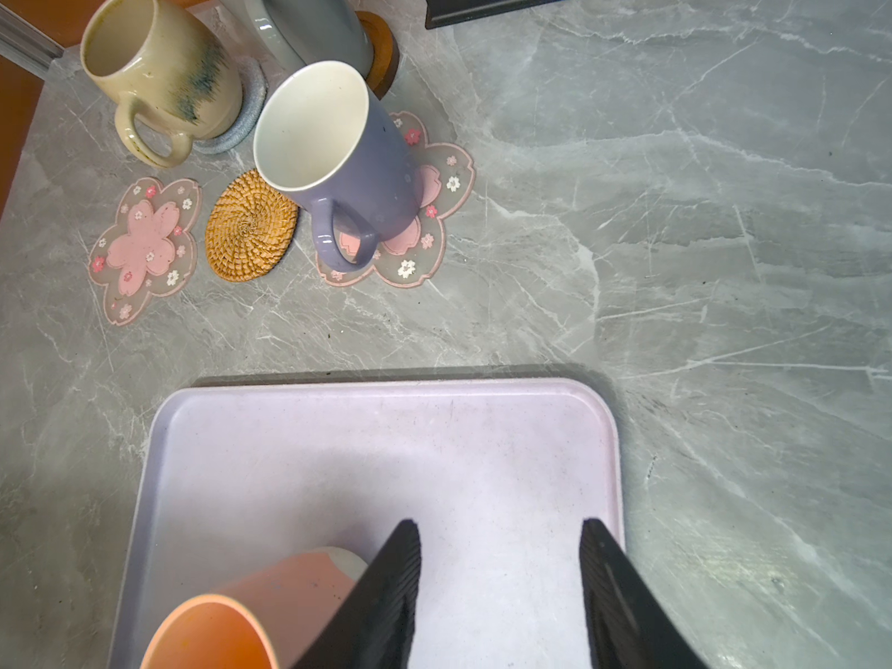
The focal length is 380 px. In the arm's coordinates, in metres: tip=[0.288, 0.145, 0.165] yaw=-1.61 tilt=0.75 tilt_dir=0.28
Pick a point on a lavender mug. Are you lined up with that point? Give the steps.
Lavender mug: at (331, 147)
Going straight down, the gripper lands at: (568, 473)
Error right in the image ≈ -0.168 m
Error up in the image ≈ 0.219 m
Image right, in the arm's axes = (cos(yaw), sin(yaw)) = (cos(-1.61), sin(-1.61)) = (-0.039, -0.999)
Image up, in the arm's axes = (-sin(yaw), cos(yaw)) = (0.999, -0.039)
Move = error right × image right + error up × image up = -0.168 × (-0.039, -0.999) + 0.219 × (0.999, -0.039) = (0.225, 0.159) m
New position = tip + move = (0.288, 0.145) + (0.225, 0.159) = (0.513, 0.304) m
Length of the move = √(0.225² + 0.159²) = 0.276 m
Lined up (within 0.02 m)? 0.276 ≥ 0.02, so no
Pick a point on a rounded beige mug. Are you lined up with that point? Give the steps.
Rounded beige mug: at (156, 61)
Going straight down, the gripper lands at: (568, 473)
Error right in the image ≈ -0.312 m
Error up in the image ≈ 0.291 m
Image right, in the arm's axes = (cos(yaw), sin(yaw)) = (cos(-1.61), sin(-1.61)) = (-0.039, -0.999)
Image up, in the arm's axes = (-sin(yaw), cos(yaw)) = (0.999, -0.039)
Move = error right × image right + error up × image up = -0.312 × (-0.039, -0.999) + 0.291 × (0.999, -0.039) = (0.303, 0.300) m
New position = tip + move = (0.288, 0.145) + (0.303, 0.300) = (0.591, 0.445) m
Length of the move = √(0.303² + 0.300²) = 0.426 m
Lined up (within 0.02 m)? 0.426 ≥ 0.02, so no
